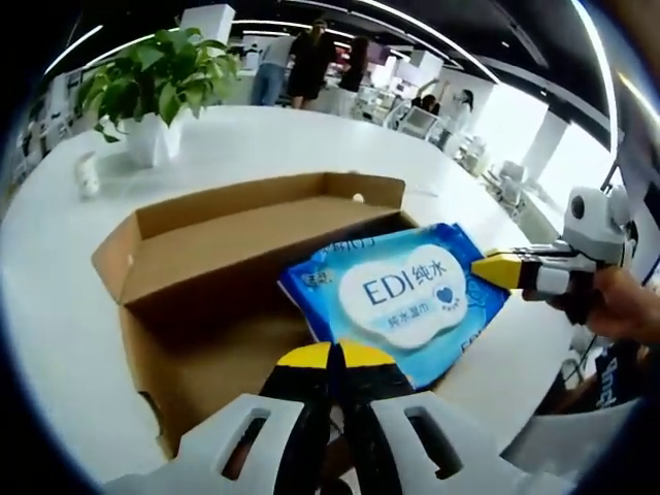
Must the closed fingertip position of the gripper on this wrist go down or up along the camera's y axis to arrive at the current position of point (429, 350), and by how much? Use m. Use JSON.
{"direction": "down", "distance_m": 0.019}

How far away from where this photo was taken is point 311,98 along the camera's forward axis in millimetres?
2271

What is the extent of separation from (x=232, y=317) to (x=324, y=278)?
12.4 centimetres

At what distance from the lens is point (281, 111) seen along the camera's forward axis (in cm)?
75.5

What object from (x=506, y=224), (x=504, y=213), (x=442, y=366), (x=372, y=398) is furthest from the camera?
(x=504, y=213)

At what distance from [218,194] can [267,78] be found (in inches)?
100.52

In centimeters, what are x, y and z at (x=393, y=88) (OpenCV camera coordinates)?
(103.0, -292.5, 316.6)

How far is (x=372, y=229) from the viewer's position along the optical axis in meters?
0.236

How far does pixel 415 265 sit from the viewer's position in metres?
0.162

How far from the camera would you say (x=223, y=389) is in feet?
0.481

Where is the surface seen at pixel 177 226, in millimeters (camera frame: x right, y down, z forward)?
(-208, -26, 228)

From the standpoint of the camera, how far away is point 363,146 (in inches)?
25.48

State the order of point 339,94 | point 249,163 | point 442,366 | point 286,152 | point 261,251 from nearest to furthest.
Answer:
point 442,366, point 261,251, point 249,163, point 286,152, point 339,94

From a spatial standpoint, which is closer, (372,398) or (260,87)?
(372,398)

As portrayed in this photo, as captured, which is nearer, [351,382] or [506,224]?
[351,382]

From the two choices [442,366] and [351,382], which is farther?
[442,366]

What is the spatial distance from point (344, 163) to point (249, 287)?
1.403 feet

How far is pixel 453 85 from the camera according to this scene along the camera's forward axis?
155.26 inches

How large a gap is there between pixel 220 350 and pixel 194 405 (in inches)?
2.60

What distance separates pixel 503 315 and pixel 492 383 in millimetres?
146

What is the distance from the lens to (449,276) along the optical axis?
161 millimetres

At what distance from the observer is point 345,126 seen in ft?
2.584

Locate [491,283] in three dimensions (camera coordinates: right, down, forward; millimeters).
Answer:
(138, 33, 159)

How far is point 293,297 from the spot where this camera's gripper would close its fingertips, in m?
0.033

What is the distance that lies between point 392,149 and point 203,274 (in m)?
0.763

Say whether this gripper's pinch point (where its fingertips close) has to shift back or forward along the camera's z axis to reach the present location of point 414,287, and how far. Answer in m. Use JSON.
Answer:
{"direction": "forward", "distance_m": 0.026}

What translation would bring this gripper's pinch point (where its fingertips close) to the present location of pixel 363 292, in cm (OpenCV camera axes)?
(2.0, -2.0, 1.7)
